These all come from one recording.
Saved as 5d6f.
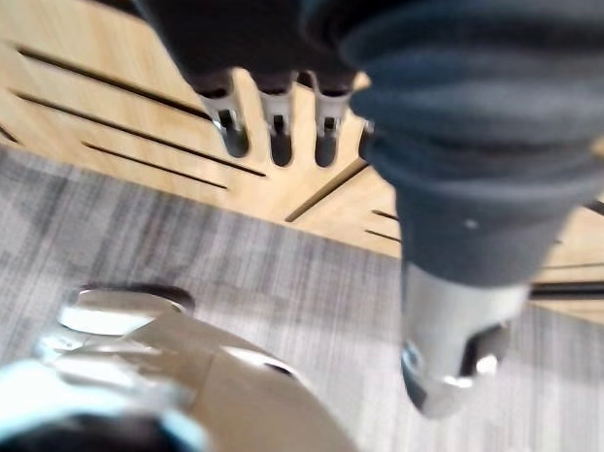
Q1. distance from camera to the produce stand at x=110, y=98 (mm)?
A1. ~382 millimeters

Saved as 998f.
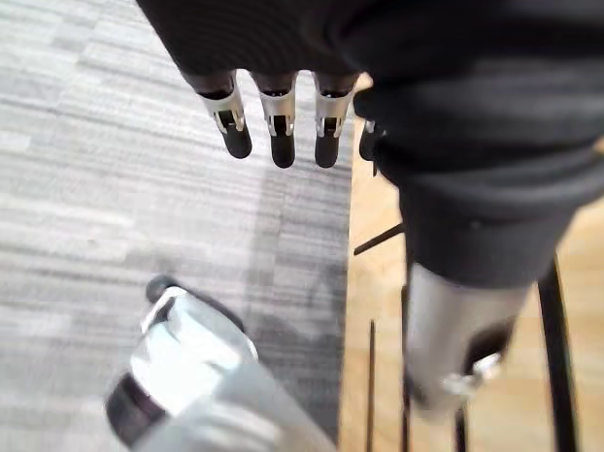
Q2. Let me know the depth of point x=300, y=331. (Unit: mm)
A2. ~610 millimeters

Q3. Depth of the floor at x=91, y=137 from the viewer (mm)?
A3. ~623 millimeters

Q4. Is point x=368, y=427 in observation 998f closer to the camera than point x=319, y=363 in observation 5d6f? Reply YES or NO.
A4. YES

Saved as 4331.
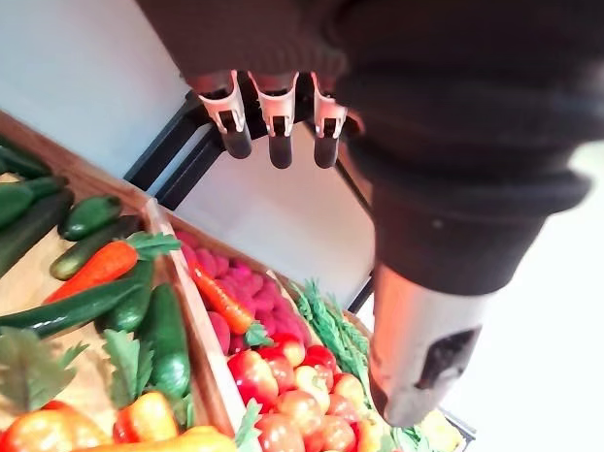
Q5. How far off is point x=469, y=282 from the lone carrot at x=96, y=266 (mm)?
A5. ~383 millimeters

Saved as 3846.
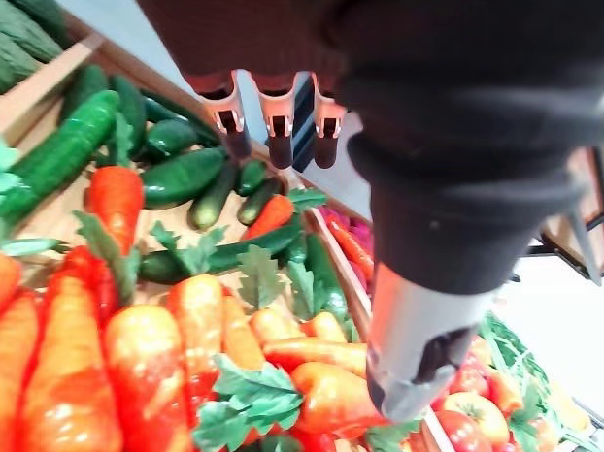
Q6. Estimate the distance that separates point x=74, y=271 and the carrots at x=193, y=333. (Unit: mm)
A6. ~87 millimeters

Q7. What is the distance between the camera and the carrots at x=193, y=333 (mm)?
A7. ~205 millimeters

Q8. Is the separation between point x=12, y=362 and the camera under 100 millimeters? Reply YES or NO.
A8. NO

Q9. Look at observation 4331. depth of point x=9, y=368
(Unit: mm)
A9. ~191 millimeters

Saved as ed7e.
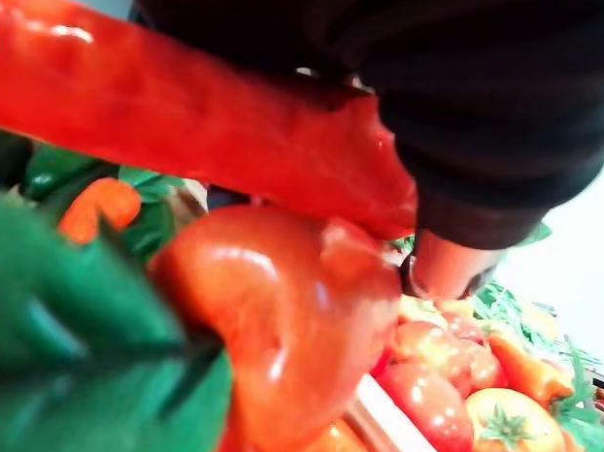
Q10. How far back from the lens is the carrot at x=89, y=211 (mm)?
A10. ~224 millimeters

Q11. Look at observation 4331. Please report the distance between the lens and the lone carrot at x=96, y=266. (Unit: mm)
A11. ~336 millimeters

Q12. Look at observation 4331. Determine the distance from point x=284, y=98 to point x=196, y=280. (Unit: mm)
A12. ~326 millimeters

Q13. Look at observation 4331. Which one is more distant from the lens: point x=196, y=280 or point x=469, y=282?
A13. Point x=196, y=280

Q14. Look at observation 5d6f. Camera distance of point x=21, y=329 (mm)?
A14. ~549 millimeters

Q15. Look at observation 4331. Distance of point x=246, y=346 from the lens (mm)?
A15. ~436 millimeters

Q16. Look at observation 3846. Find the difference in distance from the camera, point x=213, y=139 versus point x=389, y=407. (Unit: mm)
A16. ~378 millimeters

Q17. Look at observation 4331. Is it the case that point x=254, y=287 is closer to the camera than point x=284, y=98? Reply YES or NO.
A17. NO

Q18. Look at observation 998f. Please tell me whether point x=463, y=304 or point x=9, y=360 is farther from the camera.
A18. Point x=9, y=360

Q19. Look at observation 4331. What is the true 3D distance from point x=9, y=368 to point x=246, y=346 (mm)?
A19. ~280 millimeters

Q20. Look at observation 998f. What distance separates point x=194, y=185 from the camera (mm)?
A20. ~646 millimeters

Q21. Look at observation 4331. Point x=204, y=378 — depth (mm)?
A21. ~310 millimeters

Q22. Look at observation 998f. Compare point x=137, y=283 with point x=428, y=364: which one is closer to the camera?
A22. Point x=428, y=364

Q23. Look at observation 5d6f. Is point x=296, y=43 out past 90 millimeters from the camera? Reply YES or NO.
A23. NO

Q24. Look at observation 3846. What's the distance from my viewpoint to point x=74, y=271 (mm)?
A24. ~199 millimeters

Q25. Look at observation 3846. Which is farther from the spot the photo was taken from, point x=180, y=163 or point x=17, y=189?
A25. Point x=180, y=163

